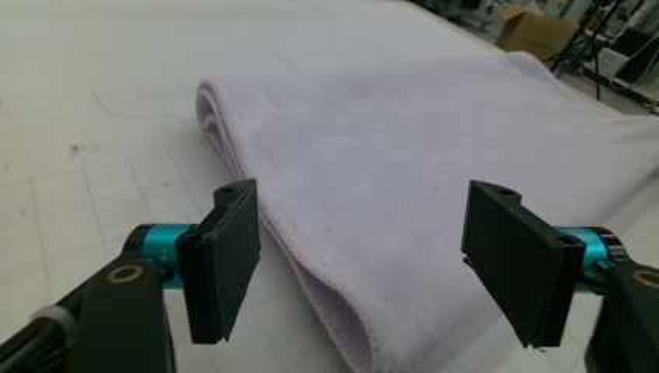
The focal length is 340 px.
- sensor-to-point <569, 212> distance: 21 cm.
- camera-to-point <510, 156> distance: 24 cm.
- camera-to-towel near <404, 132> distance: 23 cm.
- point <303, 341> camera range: 13 cm.
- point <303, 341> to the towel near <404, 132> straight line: 15 cm.
